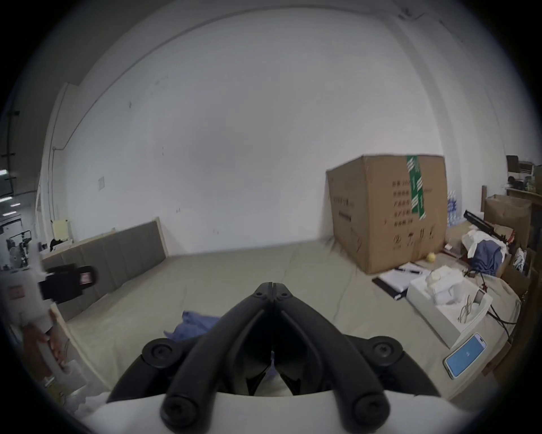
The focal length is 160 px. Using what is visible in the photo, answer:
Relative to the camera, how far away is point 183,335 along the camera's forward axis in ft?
1.243

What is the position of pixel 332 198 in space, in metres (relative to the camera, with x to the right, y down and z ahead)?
(0.438, -0.133, 1.076)

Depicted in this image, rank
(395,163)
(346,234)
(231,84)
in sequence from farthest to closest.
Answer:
(231,84) > (346,234) > (395,163)

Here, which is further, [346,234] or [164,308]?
[346,234]

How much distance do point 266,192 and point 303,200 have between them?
28.1 cm

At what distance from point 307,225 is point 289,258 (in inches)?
14.25

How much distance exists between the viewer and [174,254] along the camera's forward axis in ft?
4.438

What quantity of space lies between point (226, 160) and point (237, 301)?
992mm

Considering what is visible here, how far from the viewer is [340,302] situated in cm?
47.6

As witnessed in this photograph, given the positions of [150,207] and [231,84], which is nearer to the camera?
[231,84]

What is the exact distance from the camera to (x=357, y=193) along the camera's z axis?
24.99 inches

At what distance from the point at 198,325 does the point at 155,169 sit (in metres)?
1.418

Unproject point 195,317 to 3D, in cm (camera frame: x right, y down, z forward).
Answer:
(-28.3, 37.4, 48.6)

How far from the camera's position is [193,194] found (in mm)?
1234

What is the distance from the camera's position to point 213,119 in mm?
1107

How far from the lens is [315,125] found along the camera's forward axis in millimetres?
1048

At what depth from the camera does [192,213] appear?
4.145ft

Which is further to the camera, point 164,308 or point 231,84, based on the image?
point 231,84

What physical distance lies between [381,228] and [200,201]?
124.9cm

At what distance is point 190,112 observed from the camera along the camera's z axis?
110.6 cm

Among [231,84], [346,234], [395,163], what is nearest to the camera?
[395,163]

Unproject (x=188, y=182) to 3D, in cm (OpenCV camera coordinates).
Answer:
(-69.4, -29.7, 122.0)

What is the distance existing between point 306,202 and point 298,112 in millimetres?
693
